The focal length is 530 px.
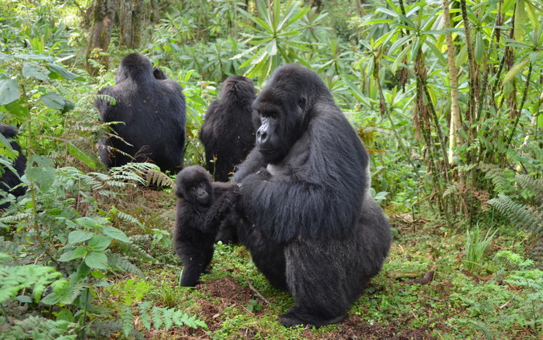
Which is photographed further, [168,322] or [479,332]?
[479,332]

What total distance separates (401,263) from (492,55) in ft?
6.75

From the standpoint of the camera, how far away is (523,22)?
4.29m

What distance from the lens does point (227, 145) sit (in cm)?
614

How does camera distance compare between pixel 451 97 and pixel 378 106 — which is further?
pixel 378 106

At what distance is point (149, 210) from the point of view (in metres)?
4.48

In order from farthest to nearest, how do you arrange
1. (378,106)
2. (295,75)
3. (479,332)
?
(378,106) > (295,75) > (479,332)

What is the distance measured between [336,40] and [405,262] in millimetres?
7890

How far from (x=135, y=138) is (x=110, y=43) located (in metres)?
2.68

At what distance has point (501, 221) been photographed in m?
4.68

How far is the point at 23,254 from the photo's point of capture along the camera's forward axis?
9.43 ft

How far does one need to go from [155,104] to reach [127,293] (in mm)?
3974

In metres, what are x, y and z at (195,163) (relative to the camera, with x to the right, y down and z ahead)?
(-1.04, -0.08, 7.20)

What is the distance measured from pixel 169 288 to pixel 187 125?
4368 mm

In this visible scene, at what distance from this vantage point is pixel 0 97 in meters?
2.26

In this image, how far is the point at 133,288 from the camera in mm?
2689

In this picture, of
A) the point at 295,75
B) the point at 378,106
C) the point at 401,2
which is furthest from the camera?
the point at 378,106

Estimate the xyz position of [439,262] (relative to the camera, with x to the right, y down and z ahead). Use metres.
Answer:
(1.35, 0.74, 4.25)

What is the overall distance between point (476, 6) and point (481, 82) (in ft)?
2.85

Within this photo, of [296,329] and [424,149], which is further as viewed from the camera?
[424,149]

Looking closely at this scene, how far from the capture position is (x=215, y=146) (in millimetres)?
6207

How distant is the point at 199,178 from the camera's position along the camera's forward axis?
3748 millimetres

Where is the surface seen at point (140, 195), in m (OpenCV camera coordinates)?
(-1.36, 0.26, 5.50)
